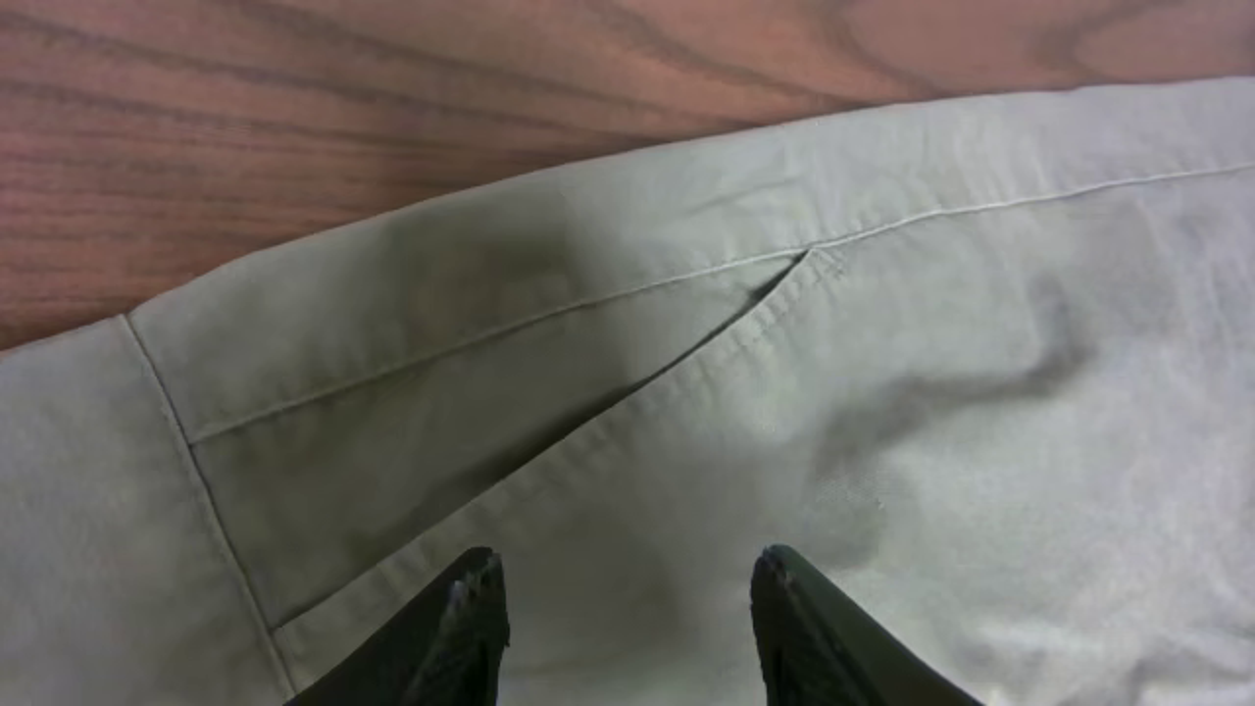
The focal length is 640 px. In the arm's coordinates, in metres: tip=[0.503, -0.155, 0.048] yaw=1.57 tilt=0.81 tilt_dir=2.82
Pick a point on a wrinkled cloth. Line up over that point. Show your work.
Wrinkled cloth: at (855, 336)
Spot straight below the gripper: (548, 569)
Gap right in the picture ≈ 0.089 m
Gap up in the picture ≈ 0.065 m
Picture right, in the arm's axes = (cos(yaw), sin(yaw)) = (cos(1.57), sin(1.57)) = (0.001, 1.000)
Picture up, in the arm's axes = (-sin(yaw), cos(yaw)) = (-1.000, 0.001)
Move = gap right × picture right + gap up × picture up = 0.089 × (0.001, 1.000) + 0.065 × (-1.000, 0.001) = (-0.065, 0.089) m
Target = tip + move = (0.503, -0.155) + (-0.065, 0.089) = (0.438, -0.066) m
Length of the move = √((-0.065)² + 0.089²) = 0.110 m
Lined up to begin with (within 0.02 m)? 0.110 ≥ 0.02, so no
